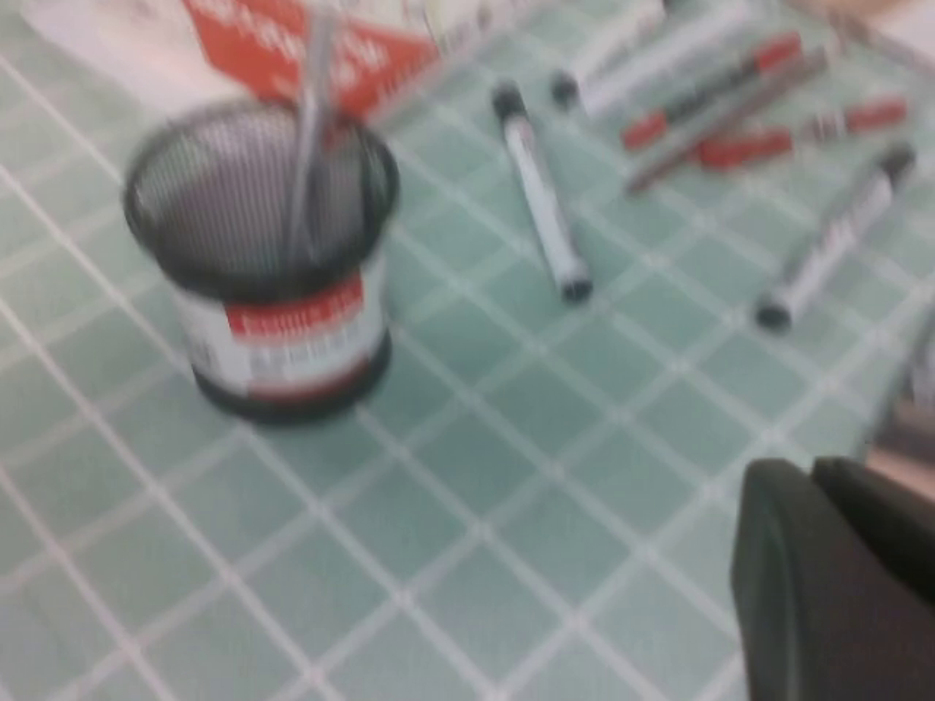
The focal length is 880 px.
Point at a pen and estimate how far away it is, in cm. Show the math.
Position in the image: (810, 270)
Edge pixels: (824, 226), (852, 249)
Apparent size = √((852 - 824)² + (249 - 226)²) = 36 px
True size ≈ 1.7 cm
Depth = focal length · true size / apparent size = 880 · 1.7 / 36 = 41.6 cm
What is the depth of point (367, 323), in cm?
32.8
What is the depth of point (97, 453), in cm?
34.8
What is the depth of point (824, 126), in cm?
49.1
